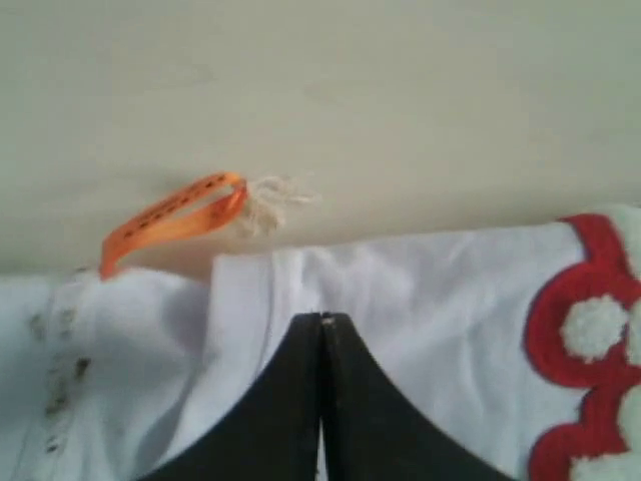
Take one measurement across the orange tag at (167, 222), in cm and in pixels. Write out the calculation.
Physical size: about 5.4 cm
Edges: (102, 252), (246, 187)
Apparent size = sqrt((246 - 102)^2 + (252 - 187)^2) = 158 px
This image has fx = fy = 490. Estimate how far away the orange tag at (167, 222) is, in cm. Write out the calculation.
Depth = focal length * physical size / apparent size = 490 * 5.4 / 158 = 16.7 cm
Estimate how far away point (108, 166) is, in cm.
17.7
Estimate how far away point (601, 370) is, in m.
0.18
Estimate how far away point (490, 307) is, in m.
0.18
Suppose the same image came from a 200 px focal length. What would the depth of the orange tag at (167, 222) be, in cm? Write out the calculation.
Depth = focal length * physical size / apparent size = 200 * 5.4 / 158 = 6.8 cm
